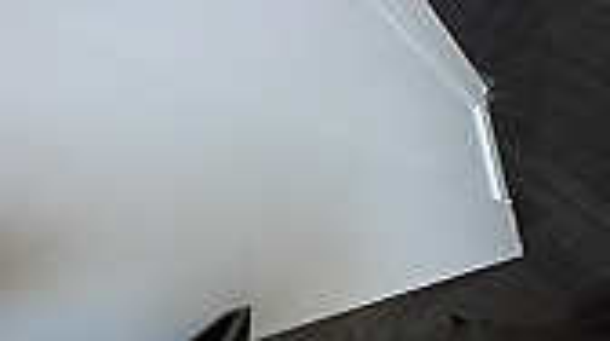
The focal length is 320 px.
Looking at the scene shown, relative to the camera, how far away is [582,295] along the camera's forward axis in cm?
61.1

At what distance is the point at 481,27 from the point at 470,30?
0.98 inches

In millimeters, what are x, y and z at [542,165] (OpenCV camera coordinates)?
(532, -18, 679)

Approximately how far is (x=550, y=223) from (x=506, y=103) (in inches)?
11.12

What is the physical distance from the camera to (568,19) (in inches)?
26.66

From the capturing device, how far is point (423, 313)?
2.630 ft

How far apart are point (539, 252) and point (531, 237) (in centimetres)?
3.1

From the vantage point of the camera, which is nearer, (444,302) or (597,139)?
(597,139)

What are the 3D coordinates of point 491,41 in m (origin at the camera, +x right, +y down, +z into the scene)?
(0.481, -0.324, 0.774)

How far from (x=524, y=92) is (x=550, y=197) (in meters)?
0.24

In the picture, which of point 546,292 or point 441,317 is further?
point 441,317

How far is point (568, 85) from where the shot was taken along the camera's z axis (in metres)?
0.66

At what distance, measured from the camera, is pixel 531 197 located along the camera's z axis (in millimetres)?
685

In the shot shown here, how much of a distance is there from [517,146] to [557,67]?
185 millimetres

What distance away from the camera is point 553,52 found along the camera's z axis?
68.9 cm

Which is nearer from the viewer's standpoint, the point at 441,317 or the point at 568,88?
the point at 568,88

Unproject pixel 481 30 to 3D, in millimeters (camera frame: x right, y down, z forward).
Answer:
(466, -360, 794)

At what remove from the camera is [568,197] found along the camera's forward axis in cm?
64.4

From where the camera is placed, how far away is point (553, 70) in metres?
0.69

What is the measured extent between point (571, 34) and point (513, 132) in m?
0.23

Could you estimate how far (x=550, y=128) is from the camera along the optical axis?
2.224ft
